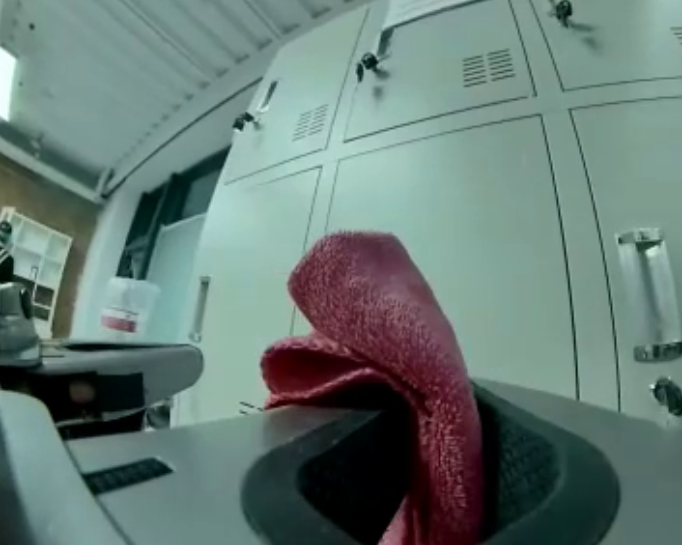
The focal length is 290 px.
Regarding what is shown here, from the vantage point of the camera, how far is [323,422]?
7.6cm

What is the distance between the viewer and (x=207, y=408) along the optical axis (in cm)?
42.5

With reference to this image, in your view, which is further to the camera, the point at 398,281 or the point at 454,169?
the point at 454,169

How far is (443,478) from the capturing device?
0.070 m

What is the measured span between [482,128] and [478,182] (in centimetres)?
7.1

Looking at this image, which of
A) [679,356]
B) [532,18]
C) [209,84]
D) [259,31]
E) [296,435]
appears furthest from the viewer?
[209,84]

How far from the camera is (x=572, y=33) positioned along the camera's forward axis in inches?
8.48

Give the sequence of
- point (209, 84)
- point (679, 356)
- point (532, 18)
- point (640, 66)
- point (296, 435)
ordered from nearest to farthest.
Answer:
1. point (296, 435)
2. point (679, 356)
3. point (640, 66)
4. point (532, 18)
5. point (209, 84)

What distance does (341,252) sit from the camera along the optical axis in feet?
0.293

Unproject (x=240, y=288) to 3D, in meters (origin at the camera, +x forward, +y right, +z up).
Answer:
(0.438, -0.144, -0.024)

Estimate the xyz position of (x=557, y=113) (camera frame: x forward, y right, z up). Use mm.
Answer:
(214, 211, 164)

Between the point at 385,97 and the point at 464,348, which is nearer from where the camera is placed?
the point at 464,348

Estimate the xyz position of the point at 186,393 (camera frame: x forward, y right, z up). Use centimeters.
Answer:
(47.1, -25.6, -19.3)

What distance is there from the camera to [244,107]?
2.118 metres

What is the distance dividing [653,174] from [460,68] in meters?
0.275

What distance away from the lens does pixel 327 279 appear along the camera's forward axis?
0.088 m

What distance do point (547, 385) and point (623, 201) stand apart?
16.9 centimetres

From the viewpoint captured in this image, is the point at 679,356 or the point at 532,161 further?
the point at 532,161

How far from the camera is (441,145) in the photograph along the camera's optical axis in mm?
292

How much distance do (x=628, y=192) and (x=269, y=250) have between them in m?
0.426

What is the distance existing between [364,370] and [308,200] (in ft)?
1.136

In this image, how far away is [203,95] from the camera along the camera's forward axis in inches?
90.87

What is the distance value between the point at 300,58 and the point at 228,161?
280 mm
